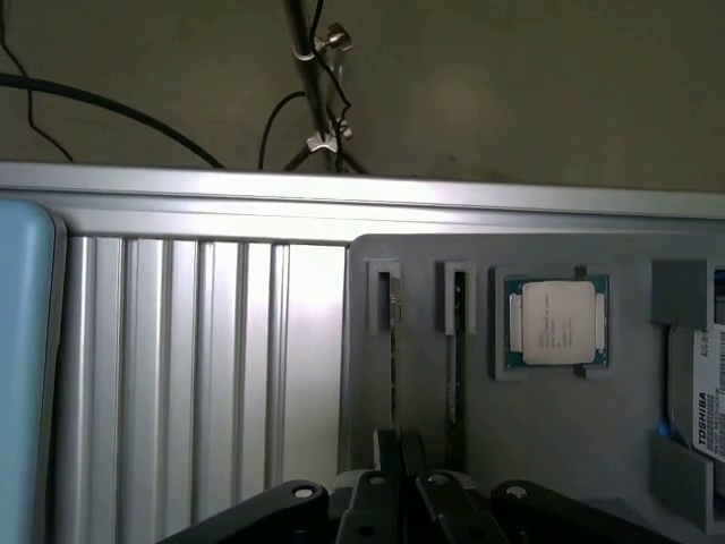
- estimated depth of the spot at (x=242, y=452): 23.8 centimeters.
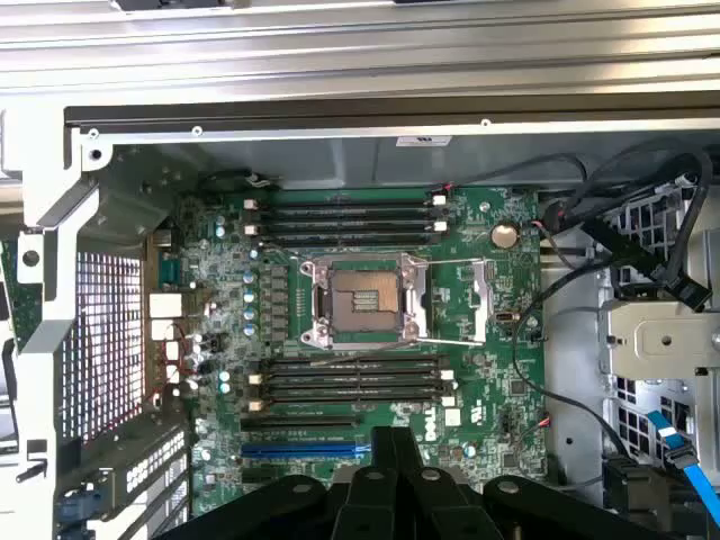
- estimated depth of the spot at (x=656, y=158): 26.9 centimeters.
